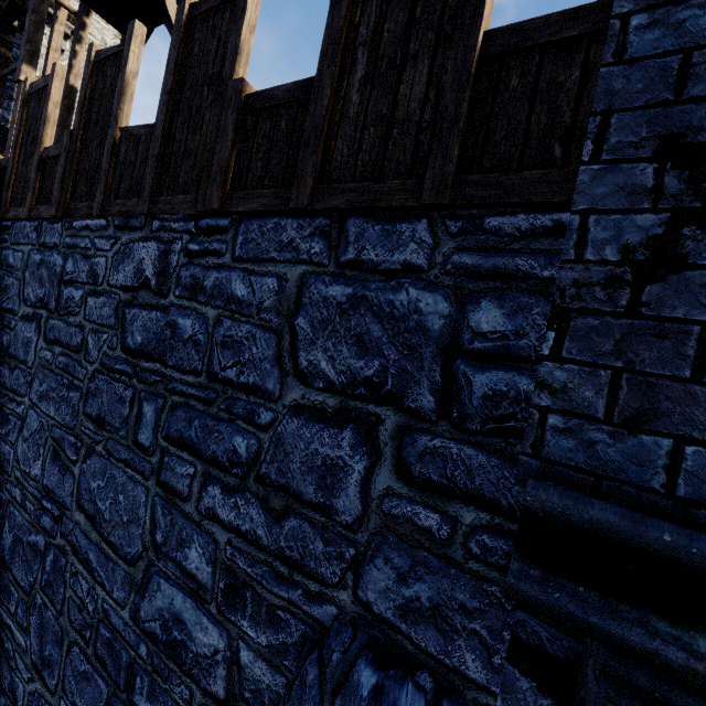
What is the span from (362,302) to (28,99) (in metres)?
7.01

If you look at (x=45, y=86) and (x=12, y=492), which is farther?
(x=45, y=86)

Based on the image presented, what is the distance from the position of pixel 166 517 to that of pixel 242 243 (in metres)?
2.46

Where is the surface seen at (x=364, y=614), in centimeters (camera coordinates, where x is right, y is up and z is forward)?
(7, -157, 212)

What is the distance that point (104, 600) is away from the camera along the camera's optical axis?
3.43 metres

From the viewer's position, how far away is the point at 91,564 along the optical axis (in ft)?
11.8

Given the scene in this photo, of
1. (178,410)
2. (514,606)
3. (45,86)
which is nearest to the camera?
(514,606)

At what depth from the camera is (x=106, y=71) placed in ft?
14.0

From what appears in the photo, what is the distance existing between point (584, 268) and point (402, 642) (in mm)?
2148

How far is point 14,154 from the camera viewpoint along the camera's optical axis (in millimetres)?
5461

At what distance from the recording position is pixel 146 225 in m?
3.64

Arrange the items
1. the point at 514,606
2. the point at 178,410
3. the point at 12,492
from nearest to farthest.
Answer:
the point at 514,606 → the point at 178,410 → the point at 12,492

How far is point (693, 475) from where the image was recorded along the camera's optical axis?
112cm

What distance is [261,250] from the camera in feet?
9.19

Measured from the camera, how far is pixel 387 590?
2062mm

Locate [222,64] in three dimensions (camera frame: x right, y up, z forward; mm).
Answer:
(-1177, 2597, 3178)

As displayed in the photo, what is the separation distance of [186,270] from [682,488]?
354cm

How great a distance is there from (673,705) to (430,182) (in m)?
2.39

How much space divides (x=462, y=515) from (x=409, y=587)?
1.77 feet

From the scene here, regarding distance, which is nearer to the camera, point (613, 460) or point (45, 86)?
point (613, 460)

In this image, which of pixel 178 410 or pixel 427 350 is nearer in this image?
pixel 427 350

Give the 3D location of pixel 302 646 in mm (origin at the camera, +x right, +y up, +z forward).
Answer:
(-328, -1921, 2307)

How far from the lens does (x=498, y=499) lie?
1.82 m
